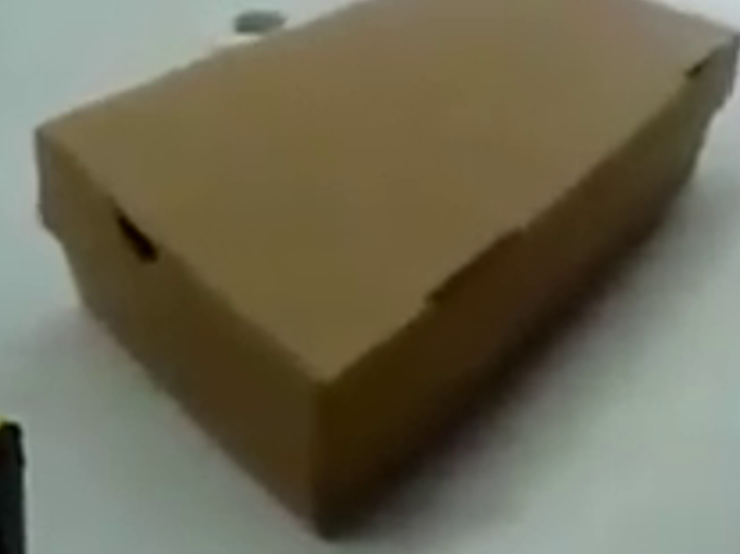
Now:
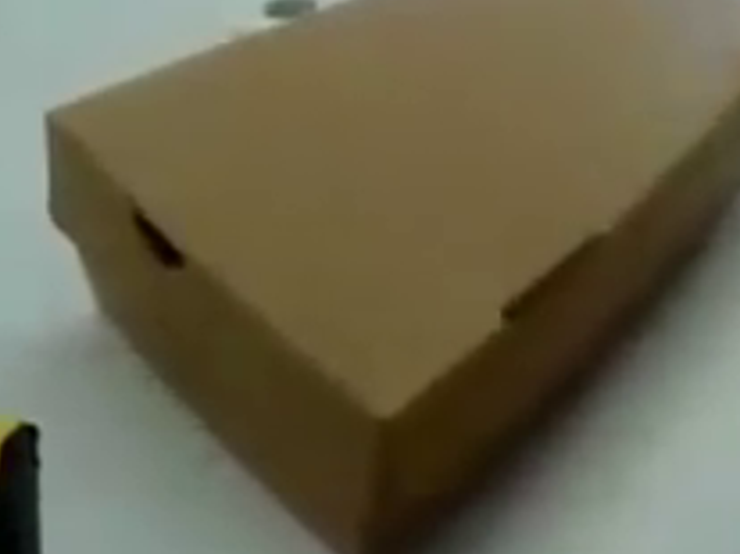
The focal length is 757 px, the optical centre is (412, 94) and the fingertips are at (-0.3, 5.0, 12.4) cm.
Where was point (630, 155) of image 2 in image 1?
[560, 158]
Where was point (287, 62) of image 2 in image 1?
[259, 78]
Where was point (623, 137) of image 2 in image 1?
[557, 142]
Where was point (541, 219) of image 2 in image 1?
[470, 216]
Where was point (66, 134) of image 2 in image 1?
[55, 146]
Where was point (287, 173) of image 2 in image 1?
[252, 178]
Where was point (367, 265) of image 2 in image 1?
[316, 256]
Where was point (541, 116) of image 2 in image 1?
[478, 125]
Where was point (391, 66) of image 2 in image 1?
[347, 82]
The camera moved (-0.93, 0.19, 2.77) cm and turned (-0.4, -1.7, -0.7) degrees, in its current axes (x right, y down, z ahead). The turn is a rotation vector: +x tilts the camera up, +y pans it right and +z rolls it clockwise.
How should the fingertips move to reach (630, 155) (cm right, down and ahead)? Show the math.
In image 1: (560, 158)
Lens distortion: too large to triangulate
Depth ≈ 22.5 cm
Right of the camera ≈ 6.7 cm
Down from the camera ≈ 1.9 cm
Offset = (right, down, depth) - fingertips = (6.7, 1.9, 22.5) - (-0.3, 5.0, 12.4) = (7.0, -3.1, 10.1) cm
Between the fingers? no
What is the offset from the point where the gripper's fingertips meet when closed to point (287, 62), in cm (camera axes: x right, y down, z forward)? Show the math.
In image 1: (259, 78)
Lens distortion: too large to triangulate
Depth ≈ 26.4 cm
Right of the camera = (x - centre x) * depth / focal length = (287 - 412) * 26.4 / 757 = -4.4 cm
Down from the camera = (y - centre y) * depth / focal length = (62 - 94) * 26.4 / 757 = -1.1 cm
Offset = (right, down, depth) - fingertips = (-4.4, -1.1, 26.4) - (-0.3, 5.0, 12.4) = (-4.1, -6.1, 14.0) cm
Between the fingers? no
